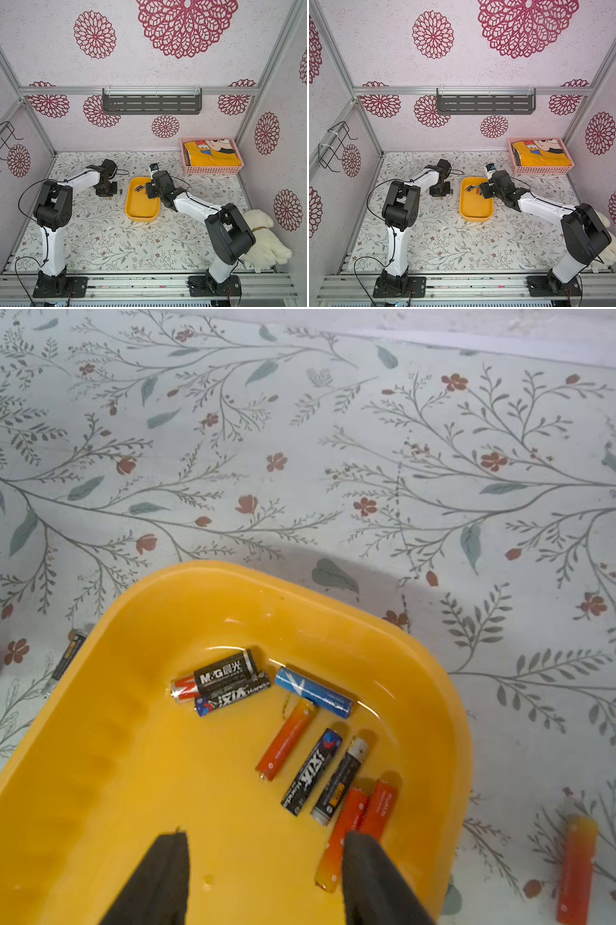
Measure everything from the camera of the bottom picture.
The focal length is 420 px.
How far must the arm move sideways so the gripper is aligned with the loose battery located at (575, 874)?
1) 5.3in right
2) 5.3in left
1) 5.3in right
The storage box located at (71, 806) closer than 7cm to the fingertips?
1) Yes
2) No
2) No
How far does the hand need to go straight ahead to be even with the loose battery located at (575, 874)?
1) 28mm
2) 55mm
2) 55mm
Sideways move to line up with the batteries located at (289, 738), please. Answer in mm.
12mm right
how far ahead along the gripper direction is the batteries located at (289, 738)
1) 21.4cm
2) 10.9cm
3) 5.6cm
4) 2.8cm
2) 10.9cm
